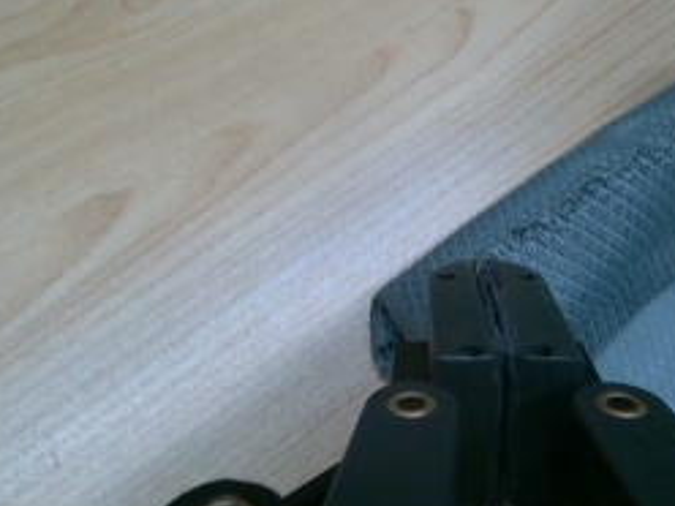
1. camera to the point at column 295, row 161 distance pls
Approximately 15.9 centimeters
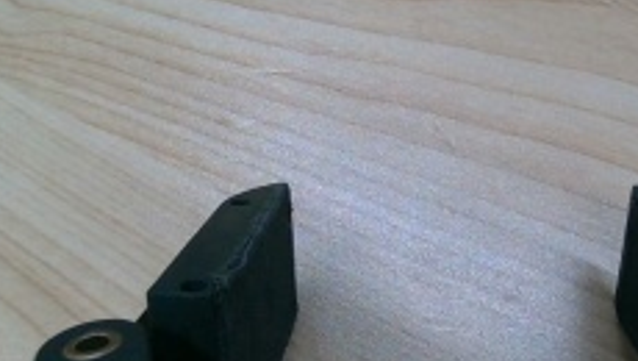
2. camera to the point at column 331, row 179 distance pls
Approximately 12.0 centimeters
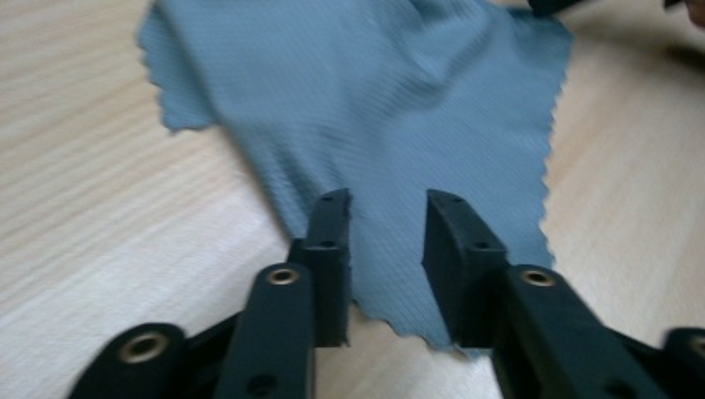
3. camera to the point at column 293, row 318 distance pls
Approximately 5.9 centimeters
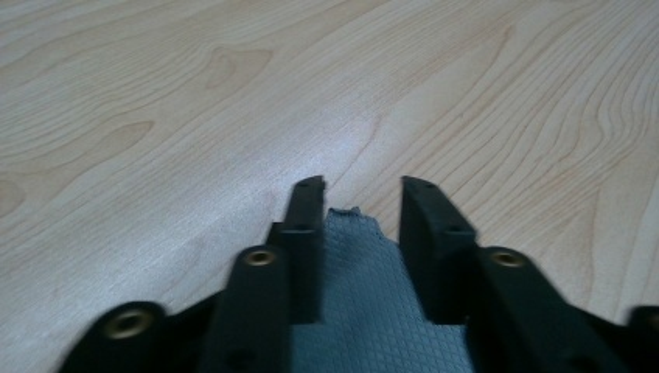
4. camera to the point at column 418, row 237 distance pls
Approximately 8.5 centimeters
